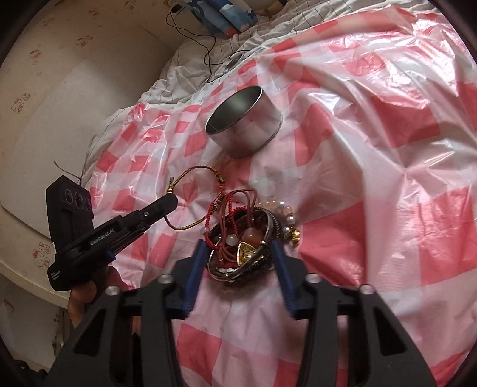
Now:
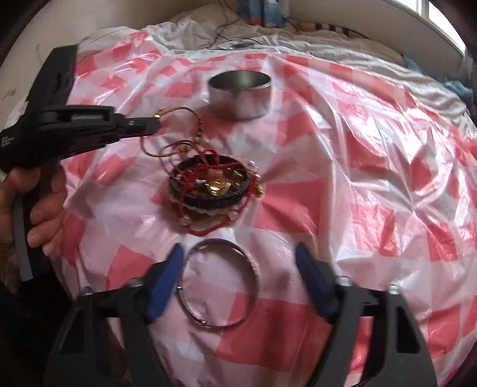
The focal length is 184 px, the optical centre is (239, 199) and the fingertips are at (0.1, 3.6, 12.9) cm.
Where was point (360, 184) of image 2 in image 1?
[417, 165]
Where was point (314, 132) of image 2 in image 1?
[330, 126]
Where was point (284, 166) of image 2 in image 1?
[315, 191]
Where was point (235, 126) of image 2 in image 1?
[252, 162]
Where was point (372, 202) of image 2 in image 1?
[438, 188]
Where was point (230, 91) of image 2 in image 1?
[228, 128]
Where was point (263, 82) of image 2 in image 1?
[256, 98]
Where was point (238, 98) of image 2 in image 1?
[238, 131]
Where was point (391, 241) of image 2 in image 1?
[473, 242]
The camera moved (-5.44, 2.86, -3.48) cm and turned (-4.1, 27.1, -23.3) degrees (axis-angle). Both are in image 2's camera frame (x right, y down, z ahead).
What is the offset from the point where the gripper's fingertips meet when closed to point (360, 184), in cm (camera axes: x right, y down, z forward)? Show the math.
Same point in image 1: (417, 165)
Lens distortion: too large to triangulate
Depth by eye ≈ 17.2 cm
Right of the camera ≈ 13.5 cm
Down from the camera ≈ -1.7 cm
From the fingertips = (right, down, depth) − fingertips = (13.5, -1.7, 17.2) − (0.1, 3.6, 12.9) = (13.4, -5.3, 4.3) cm
Between the fingers? no
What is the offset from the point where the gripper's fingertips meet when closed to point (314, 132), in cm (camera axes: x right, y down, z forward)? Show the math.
Same point in image 1: (330, 126)
Lens distortion: significant, but it mostly cancels in the depth
With the camera's turn undone = (330, 126) rotated by (4.1, -27.1, 23.3) degrees = (260, 143)
Parallax in x = 260 − 314 = -54 px
Pixels from centre = 260 − 239 = 21 px
Depth = (focal length × move right − pixels from centre × move ahead) ÷ parallax = (184 × (-5.44) − 21 × (-3.48)) ÷ (-54) = (-1000.96 − (-73.08)) ÷ (-54) = -927.88 ÷ (-54) = 17.2 cm
Right of the camera ≈ 7.8 cm
Down from the camera ≈ -7.1 cm
From the fingertips = (right, down, depth) − fingertips = (7.8, -7.1, 17.2) − (0.1, 3.6, 12.9) = (7.7, -10.7, 4.3) cm
Between the fingers? no
